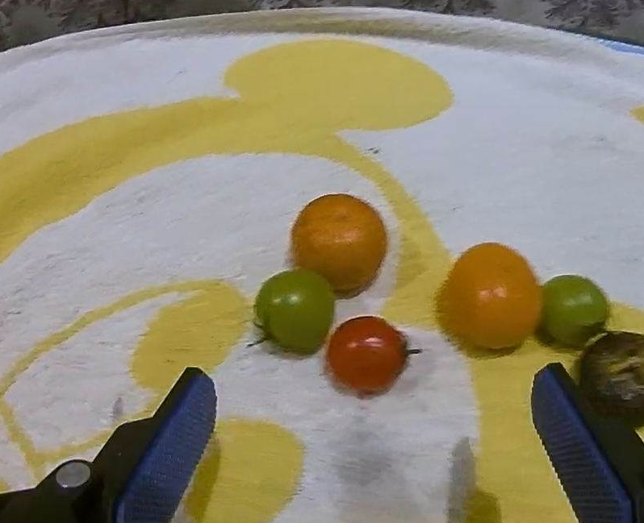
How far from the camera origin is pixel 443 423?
0.542ft

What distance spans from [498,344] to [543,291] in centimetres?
2.9

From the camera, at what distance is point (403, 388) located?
17.5 cm

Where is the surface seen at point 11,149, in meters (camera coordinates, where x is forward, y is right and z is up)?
(0.255, -0.191, 0.065)

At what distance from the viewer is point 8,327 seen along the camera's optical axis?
0.183 m

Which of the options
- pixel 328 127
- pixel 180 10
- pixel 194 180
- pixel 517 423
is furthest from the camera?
pixel 180 10

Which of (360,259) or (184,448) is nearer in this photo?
(184,448)

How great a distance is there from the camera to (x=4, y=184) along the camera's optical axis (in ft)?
0.767

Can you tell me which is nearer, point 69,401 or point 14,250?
point 69,401

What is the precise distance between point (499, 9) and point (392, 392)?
1.417ft

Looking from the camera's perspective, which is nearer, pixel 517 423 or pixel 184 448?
pixel 184 448

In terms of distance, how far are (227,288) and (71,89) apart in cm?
21.3

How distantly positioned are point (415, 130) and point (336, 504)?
8.14 inches

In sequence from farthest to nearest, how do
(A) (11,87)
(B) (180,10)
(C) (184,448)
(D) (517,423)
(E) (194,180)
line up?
(B) (180,10), (A) (11,87), (E) (194,180), (D) (517,423), (C) (184,448)

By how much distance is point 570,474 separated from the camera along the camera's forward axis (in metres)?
0.087

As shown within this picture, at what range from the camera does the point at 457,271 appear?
182 millimetres

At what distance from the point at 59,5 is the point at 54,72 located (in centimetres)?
15.4

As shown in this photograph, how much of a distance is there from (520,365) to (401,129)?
0.155 metres

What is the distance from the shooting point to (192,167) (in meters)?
0.250

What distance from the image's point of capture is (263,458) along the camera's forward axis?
0.517 ft

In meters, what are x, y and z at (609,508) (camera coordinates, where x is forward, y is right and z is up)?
(0.068, 0.048, -0.044)

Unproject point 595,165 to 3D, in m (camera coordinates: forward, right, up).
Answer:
(0.253, 0.158, 0.055)

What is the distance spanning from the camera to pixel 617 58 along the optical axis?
0.329m
